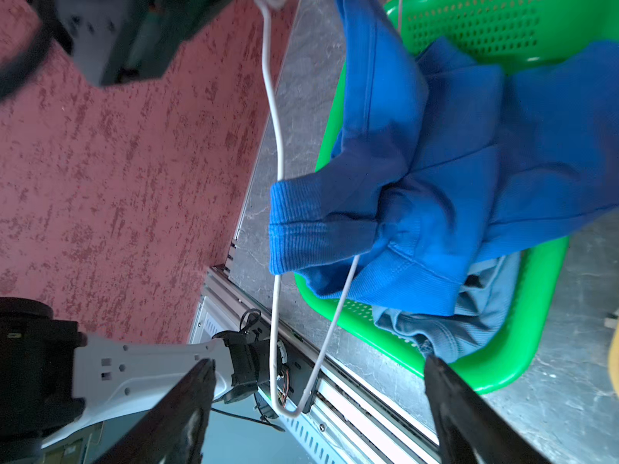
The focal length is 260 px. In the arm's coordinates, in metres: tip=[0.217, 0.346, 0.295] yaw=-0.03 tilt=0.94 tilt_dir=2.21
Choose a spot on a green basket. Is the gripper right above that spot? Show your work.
Green basket: pixel (520, 34)
Going straight down, the gripper lands at: (452, 326)
Offset right in the image: about 0.082 m
Offset up in the image: about 0.288 m
Image right, in the arm's axes = (cos(yaw), sin(yaw)) = (cos(-0.03), sin(-0.03)) = (1.000, -0.030)
Image up, in the arm's axes = (-sin(yaw), cos(yaw)) = (0.030, 1.000)
Move = offset right * image right + offset up * image up = 0.082 * (1.000, -0.030) + 0.288 * (0.030, 1.000) = (0.091, 0.286) m
Goal = tip + move = (0.217, 0.346) + (0.091, 0.286) = (0.308, 0.632) m
Distance to move = sqrt(0.091^2 + 0.286^2) = 0.300 m
Lined up (within 0.02 m)? 0.300 >= 0.02, so no
